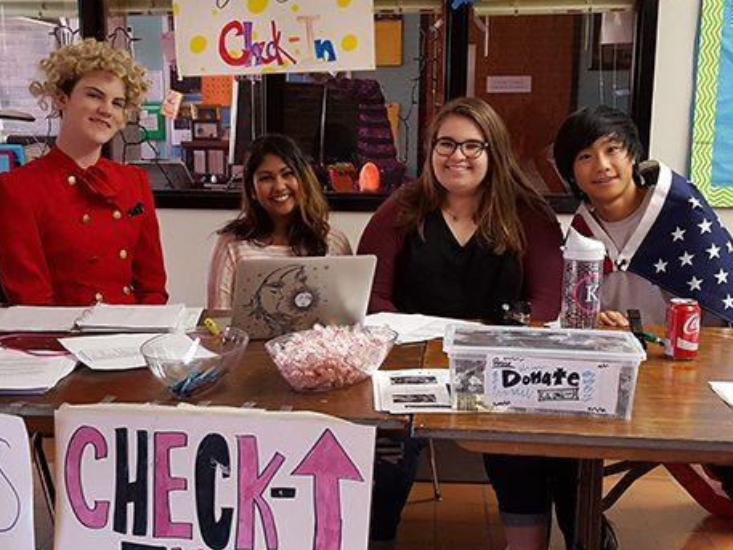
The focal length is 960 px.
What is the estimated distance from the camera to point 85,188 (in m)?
2.53

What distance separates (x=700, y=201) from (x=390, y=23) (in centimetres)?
153

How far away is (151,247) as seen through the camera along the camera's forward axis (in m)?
2.70

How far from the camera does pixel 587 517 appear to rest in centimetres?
171

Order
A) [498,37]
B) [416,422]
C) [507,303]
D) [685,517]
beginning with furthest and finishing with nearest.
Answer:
[498,37]
[685,517]
[507,303]
[416,422]

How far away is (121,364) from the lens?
1722 millimetres

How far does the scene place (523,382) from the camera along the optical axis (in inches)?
59.3

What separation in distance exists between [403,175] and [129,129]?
1029 millimetres

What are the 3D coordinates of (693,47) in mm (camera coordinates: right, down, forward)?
(1099, -765, 3205)

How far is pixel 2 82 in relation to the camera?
3596mm

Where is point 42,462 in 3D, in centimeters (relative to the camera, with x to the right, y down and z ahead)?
(-81, 47, 241)

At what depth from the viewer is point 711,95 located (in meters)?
3.21

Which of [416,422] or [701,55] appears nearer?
[416,422]

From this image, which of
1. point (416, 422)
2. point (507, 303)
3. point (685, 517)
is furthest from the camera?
point (685, 517)

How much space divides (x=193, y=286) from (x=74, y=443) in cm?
204

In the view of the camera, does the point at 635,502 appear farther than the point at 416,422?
Yes

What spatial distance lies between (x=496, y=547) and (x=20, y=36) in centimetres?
249

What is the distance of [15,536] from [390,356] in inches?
28.5

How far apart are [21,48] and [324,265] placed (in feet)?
7.44

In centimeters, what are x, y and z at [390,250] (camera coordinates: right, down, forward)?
(6, -6, 235)

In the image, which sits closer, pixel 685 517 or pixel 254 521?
pixel 254 521

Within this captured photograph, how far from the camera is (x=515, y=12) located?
3355mm

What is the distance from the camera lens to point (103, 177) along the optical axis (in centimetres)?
258
